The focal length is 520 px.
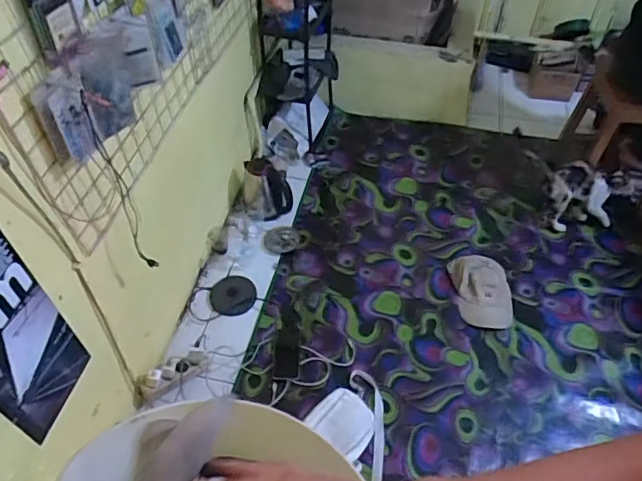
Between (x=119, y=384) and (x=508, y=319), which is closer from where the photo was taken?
(x=119, y=384)

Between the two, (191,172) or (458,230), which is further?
(458,230)

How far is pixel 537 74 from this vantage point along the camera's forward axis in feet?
7.96

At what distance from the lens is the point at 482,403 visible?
144.7 centimetres

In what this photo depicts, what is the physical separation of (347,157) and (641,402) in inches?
49.90

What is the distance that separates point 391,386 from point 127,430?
0.90 m

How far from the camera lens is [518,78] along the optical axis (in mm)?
2491

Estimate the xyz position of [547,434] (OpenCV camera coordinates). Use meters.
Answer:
(0.610, 0.523, 1.406)

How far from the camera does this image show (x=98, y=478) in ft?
2.33

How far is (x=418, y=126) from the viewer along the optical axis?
2.25 meters

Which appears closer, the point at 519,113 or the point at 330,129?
the point at 330,129

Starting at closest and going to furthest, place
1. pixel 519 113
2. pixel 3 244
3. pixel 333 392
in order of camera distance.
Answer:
pixel 3 244, pixel 333 392, pixel 519 113

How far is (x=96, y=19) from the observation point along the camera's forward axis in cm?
91.6

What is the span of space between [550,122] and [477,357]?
1419 millimetres

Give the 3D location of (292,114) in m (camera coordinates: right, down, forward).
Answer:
(-0.107, -0.465, 1.923)

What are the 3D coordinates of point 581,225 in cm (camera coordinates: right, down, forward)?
(96.4, -5.5, 192.6)

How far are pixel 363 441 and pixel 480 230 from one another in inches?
35.97

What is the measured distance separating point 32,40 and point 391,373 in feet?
3.87

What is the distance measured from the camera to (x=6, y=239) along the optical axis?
84.8cm

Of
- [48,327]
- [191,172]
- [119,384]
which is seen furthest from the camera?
[191,172]

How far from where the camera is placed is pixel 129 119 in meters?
1.07

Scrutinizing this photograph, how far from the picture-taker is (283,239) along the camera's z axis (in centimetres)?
176.4

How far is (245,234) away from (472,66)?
1.21 metres
